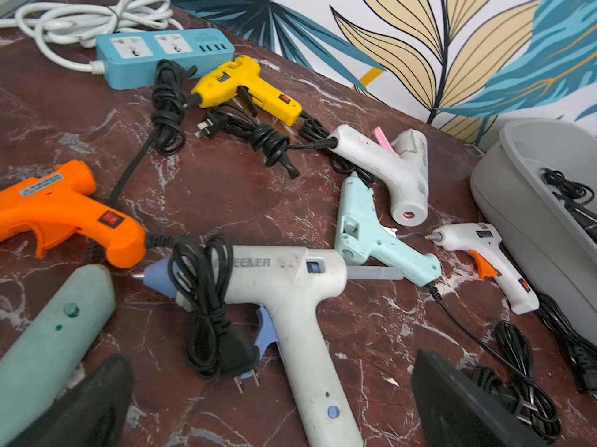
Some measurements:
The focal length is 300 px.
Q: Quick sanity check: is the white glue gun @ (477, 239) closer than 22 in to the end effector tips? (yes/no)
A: yes
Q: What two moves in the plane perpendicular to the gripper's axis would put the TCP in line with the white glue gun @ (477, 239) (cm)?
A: 25.4 cm right / 12.2 cm down
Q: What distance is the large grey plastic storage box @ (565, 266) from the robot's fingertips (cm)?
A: 42.1 cm
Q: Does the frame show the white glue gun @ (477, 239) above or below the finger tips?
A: above
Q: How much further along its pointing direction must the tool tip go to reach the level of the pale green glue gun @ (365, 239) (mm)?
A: 190 mm
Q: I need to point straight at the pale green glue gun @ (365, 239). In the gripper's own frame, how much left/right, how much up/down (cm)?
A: 9.6 cm right / 8.5 cm down
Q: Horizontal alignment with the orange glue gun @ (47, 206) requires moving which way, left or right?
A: left
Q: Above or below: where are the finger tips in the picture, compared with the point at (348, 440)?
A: above
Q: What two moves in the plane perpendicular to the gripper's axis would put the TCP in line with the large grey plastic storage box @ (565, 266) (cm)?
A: 34.0 cm right / 13.5 cm down
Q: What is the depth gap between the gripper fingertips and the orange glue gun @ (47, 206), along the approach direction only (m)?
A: 0.123 m
